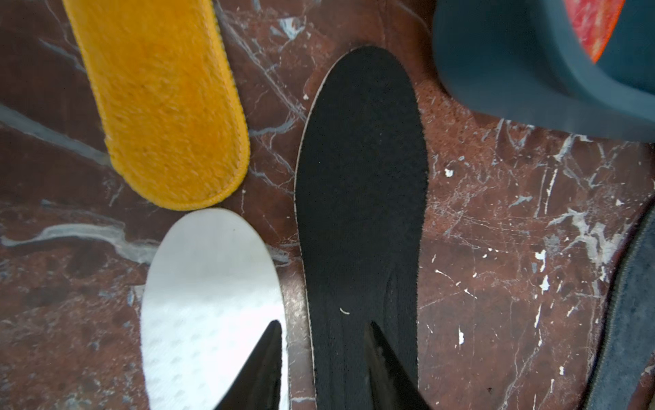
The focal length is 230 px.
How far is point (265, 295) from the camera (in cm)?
12.6
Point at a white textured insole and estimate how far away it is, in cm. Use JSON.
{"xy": [212, 295], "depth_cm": 12.0}
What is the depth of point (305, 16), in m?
0.120
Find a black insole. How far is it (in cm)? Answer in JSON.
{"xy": [362, 163], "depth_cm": 12.9}
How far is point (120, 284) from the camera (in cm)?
11.3
